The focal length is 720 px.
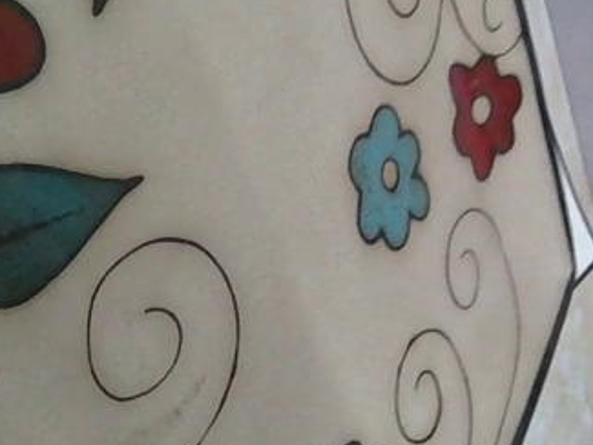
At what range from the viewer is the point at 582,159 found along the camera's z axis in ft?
1.238

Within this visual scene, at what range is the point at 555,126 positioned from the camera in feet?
1.158

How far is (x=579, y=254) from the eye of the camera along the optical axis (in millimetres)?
380

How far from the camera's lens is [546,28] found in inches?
13.33

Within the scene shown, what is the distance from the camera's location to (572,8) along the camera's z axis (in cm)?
33.3
